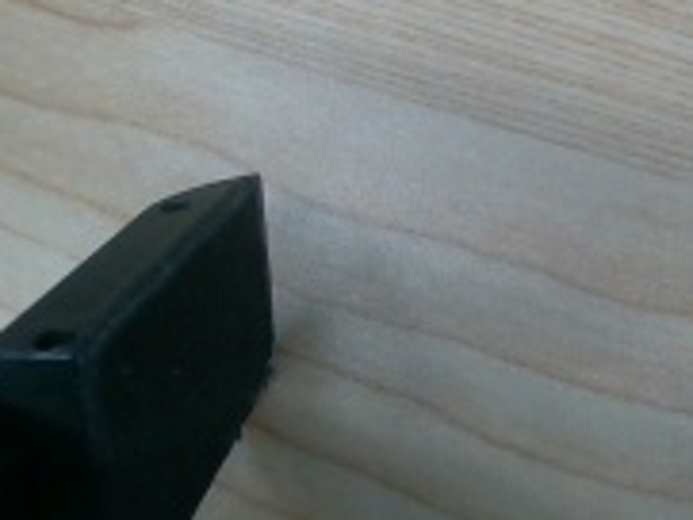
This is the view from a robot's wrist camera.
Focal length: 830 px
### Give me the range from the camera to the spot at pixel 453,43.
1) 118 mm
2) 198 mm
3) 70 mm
1

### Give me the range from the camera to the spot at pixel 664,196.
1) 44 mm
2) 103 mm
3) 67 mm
2

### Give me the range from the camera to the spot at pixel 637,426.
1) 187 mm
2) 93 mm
2

